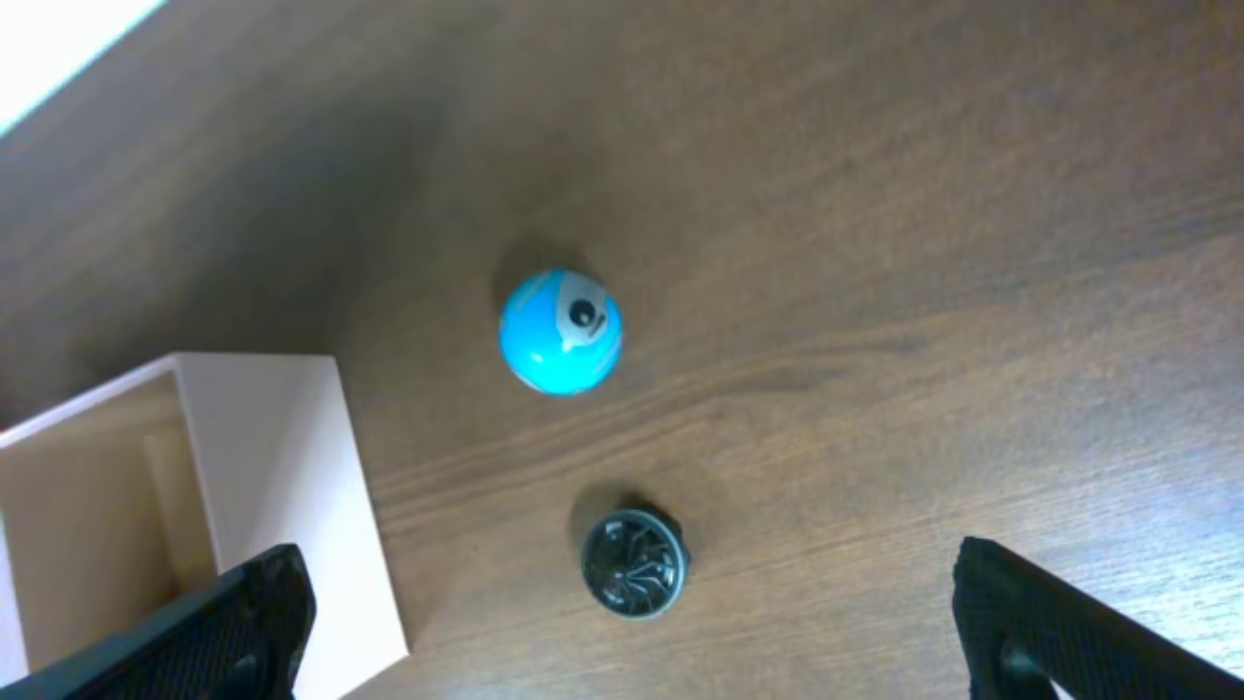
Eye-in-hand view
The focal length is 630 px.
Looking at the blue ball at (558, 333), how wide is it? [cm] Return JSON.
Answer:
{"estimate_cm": 6}
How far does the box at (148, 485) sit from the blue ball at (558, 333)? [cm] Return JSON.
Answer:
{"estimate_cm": 36}
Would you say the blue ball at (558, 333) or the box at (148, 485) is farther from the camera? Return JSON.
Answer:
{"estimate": "box"}
